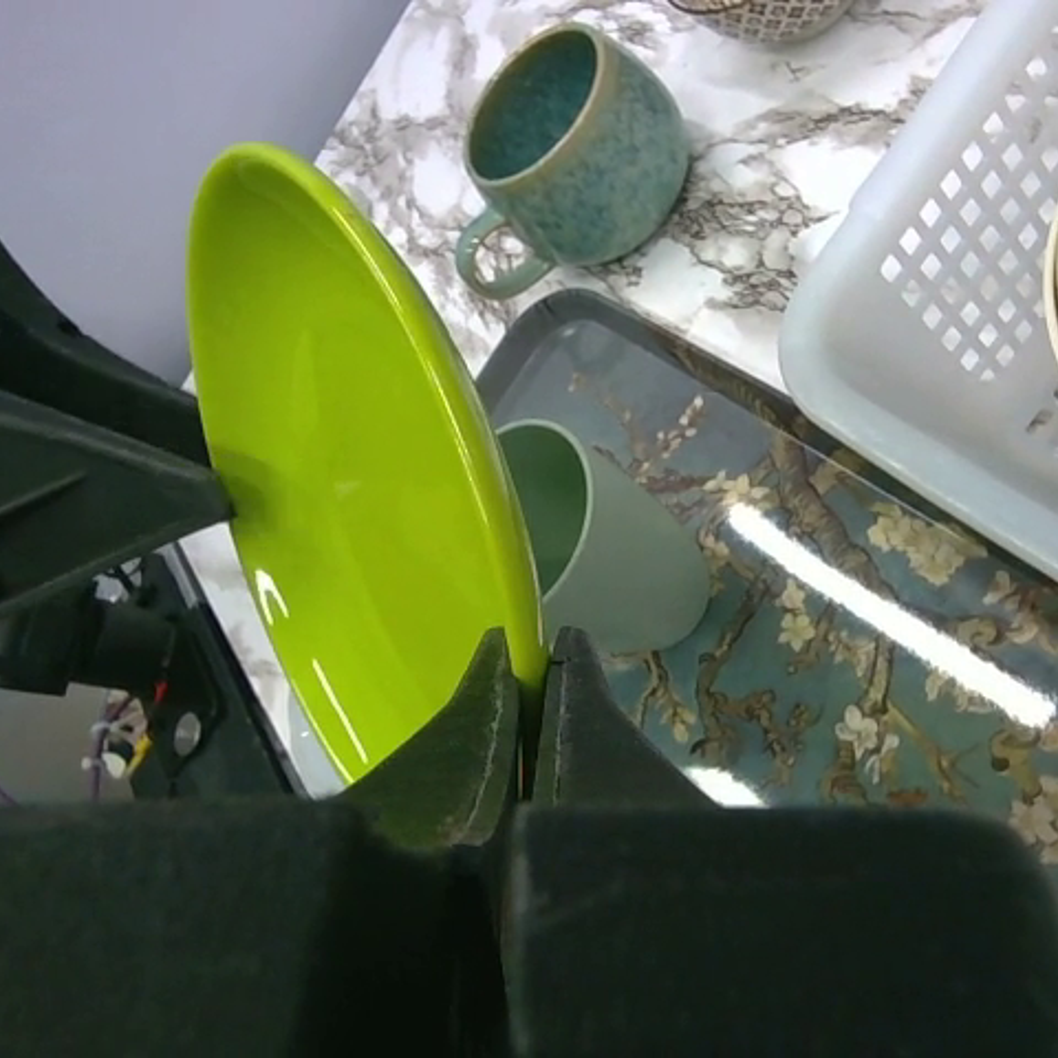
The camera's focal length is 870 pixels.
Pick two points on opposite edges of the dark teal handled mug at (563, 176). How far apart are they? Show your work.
Real span ≈ 11.7 cm
Endpoints: (518, 52), (595, 263)
Span in the image = √((595 - 518)² + (263 - 52)²) = 225 px
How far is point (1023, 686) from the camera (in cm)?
29.2
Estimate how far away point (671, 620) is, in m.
0.353
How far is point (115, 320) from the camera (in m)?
0.777
